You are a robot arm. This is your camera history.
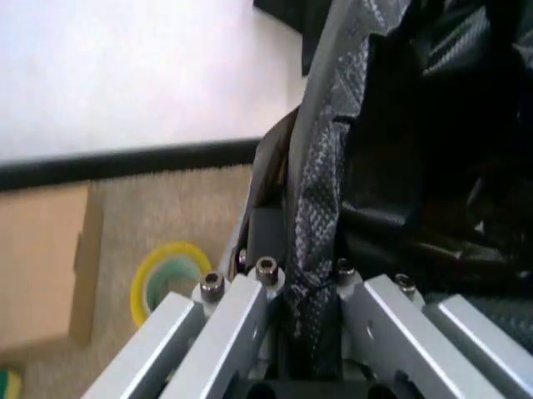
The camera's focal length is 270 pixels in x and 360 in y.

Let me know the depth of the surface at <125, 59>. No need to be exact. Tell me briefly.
Roughly 0.41 meters from the viewpoint.
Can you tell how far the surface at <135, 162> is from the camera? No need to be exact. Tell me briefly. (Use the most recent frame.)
0.52 meters from the camera.
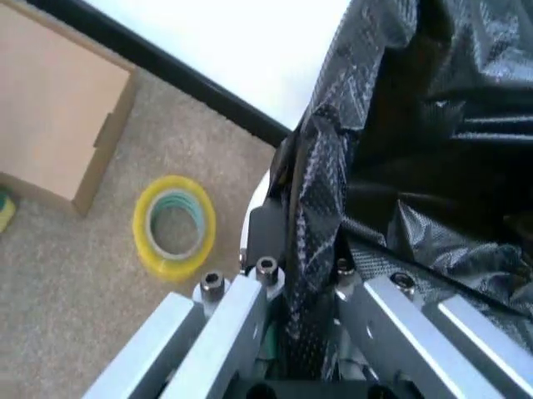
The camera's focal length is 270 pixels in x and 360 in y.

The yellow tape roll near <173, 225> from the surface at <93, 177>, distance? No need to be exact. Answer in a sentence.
The distance is about 0.13 meters.
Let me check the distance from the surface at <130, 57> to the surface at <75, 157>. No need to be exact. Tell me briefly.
Around 0.20 meters, point to point.
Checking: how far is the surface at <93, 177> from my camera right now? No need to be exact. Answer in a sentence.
It's about 0.40 meters away.
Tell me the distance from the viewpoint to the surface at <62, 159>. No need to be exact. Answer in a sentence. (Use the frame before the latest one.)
The surface at <62, 159> sits about 0.49 meters away.
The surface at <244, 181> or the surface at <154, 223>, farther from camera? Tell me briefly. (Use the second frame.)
the surface at <244, 181>
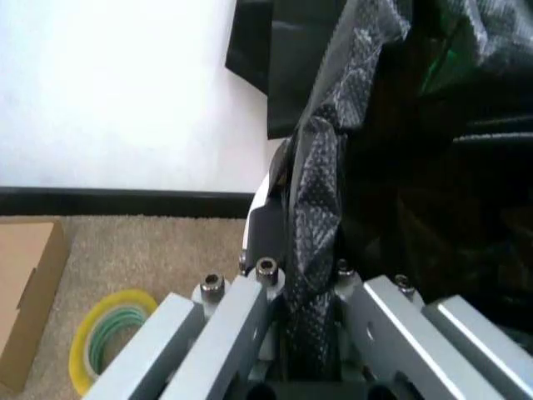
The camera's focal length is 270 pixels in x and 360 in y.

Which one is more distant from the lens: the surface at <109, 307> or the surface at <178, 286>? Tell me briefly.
The surface at <178, 286>, I'd say.
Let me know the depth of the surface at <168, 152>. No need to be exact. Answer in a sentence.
The surface at <168, 152> sits about 0.49 meters away.
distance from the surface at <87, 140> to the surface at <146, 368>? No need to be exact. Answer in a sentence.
It's about 0.48 meters.
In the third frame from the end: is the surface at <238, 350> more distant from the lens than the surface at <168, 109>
No.
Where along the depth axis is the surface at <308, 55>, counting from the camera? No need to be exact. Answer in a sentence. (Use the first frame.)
The depth is 0.36 meters.
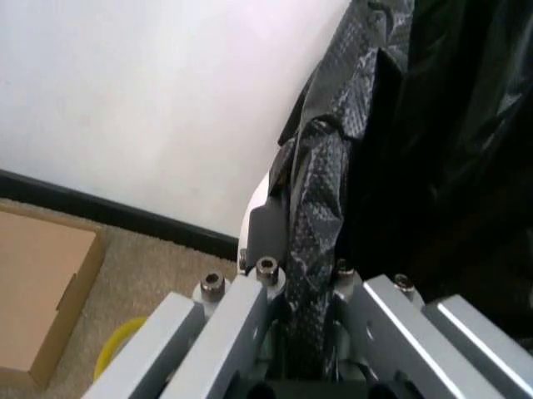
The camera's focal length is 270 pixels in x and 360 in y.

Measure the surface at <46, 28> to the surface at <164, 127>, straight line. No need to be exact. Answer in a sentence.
I'd say 0.18 meters.
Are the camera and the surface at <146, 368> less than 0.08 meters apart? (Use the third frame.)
Yes.
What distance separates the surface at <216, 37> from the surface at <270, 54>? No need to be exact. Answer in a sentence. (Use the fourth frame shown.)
It comes to 0.08 meters.
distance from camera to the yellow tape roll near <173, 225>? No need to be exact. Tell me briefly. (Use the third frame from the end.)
0.45 meters from the camera.
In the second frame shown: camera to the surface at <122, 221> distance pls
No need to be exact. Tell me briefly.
About 0.42 meters from the camera.
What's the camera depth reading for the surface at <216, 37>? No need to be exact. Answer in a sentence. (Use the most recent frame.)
I'd estimate 0.38 meters.
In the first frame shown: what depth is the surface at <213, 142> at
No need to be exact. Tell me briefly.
Roughly 0.54 meters from the viewpoint.
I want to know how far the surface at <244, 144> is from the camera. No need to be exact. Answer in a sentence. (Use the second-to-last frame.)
It's 0.49 meters away.
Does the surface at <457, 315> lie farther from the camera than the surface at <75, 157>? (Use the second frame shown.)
No.
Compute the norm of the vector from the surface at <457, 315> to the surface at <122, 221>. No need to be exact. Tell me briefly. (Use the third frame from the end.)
0.44 meters
